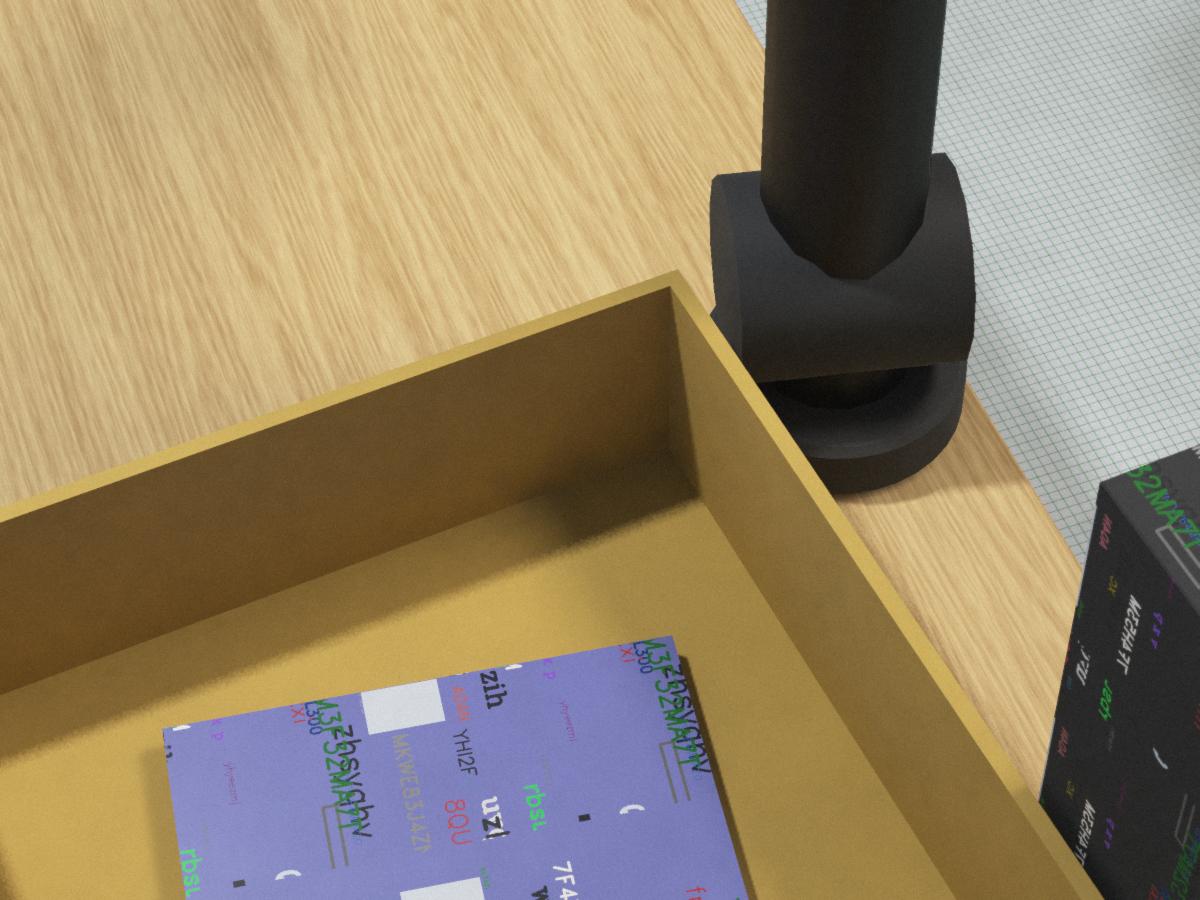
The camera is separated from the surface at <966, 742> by 115 cm.
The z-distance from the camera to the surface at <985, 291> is 229 cm.
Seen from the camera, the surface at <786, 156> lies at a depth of 126 cm.
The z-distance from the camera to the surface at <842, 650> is 125 cm.
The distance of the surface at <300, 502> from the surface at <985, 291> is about 110 cm.
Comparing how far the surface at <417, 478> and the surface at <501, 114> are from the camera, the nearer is the surface at <417, 478>.
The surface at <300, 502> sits 130 cm from the camera.
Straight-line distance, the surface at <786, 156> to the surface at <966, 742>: 28 cm.
